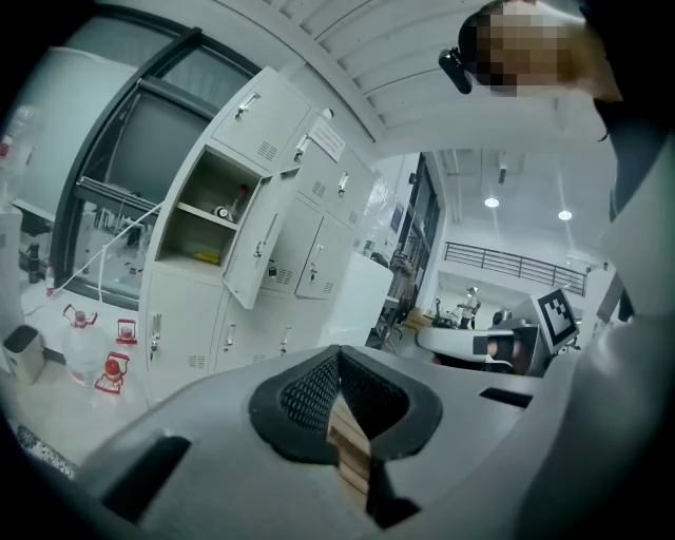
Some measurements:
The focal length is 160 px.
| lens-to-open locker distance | 0.466 meters |
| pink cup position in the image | not visible |
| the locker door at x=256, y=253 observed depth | 0.413 meters |
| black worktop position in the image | not in the image |
